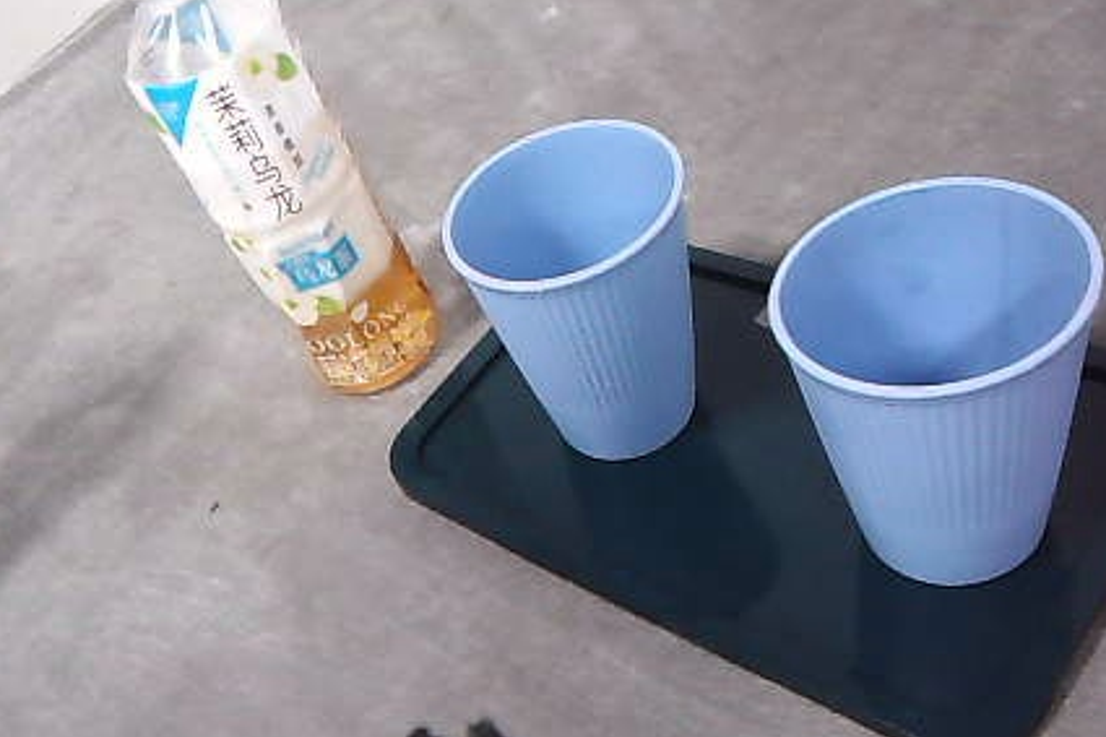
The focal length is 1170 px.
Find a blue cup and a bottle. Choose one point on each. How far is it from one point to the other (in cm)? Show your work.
Blue cup: pixel (568, 225), depth ≈ 43.5 cm
Bottle: pixel (214, 69), depth ≈ 40.7 cm
Difference in the image plane ≈ 13.4 cm
Depth difference = 43.5 - 40.7 = 2.8 cm
Distance = √(difference in the image plane² + depth difference²) = √(13.4² + 2.8²) = 13.7 cm
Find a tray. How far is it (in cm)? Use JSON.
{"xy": [719, 537], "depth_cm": 42.0}
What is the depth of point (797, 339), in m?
0.34
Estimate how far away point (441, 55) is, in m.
0.69
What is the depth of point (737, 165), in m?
0.54
